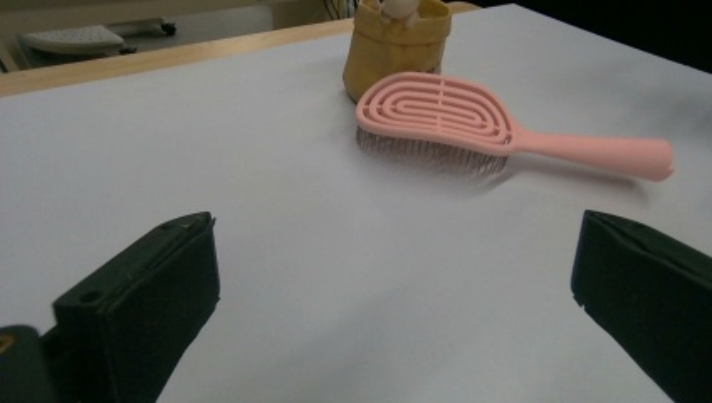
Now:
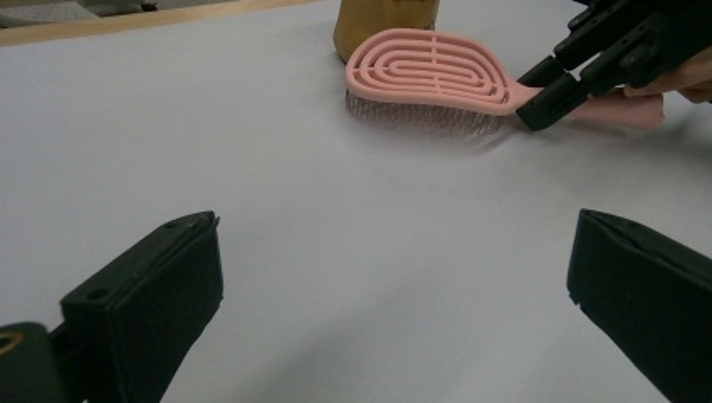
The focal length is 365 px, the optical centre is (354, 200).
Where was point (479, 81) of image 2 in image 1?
[482, 123]
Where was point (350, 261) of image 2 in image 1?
[356, 301]
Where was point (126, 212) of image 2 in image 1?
hidden
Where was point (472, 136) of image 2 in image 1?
[475, 174]
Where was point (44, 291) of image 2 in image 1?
hidden
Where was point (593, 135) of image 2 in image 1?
[594, 171]
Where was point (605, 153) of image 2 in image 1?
[606, 190]
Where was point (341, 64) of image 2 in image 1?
[352, 103]
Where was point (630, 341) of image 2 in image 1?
on the gripper
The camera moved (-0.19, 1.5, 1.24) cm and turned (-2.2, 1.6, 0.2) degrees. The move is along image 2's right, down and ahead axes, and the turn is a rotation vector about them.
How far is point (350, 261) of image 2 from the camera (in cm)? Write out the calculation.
Match in image 1: (356, 301)
Lens distortion: small
Corrected for the turn = (356, 301) rotated by (2.2, -1.6, -0.2) degrees = (346, 286)
Disparity in y = 286 - 261 = 25 px
Pixels from centre = 286 - 200 = 86 px
Depth = (focal length * move down - pixels from centre * move ahead) / disparity = (365 * 1.5 - 86 * 1.24) / 25 = (547.5 - 106.64) / 25 = 440.86 / 25 = 17.6 cm
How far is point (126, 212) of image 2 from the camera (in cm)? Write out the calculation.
Match in image 1: hidden, so can't triangulate
Depth by eye: about 17.2 cm
